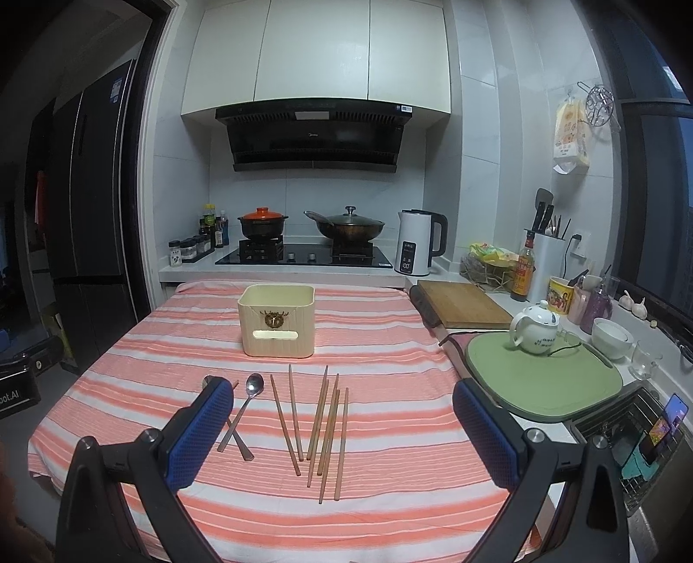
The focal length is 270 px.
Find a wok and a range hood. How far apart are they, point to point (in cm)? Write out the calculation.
Wok: at (350, 227), depth ≈ 107.7 cm
Range hood: at (304, 131), depth ≈ 110.6 cm
Difference across the image ≈ 56.4 cm
Depth difference = 110.6 − 107.7 = 2.9 cm
Straight-line distance = √(difference across the image² + depth difference²) = √(56.4² + 2.9²) = 56.5 cm
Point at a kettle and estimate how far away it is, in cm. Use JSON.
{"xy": [535, 325], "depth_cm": 42.6}
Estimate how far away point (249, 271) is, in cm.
95.1
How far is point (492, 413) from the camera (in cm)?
8.0
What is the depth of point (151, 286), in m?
0.899
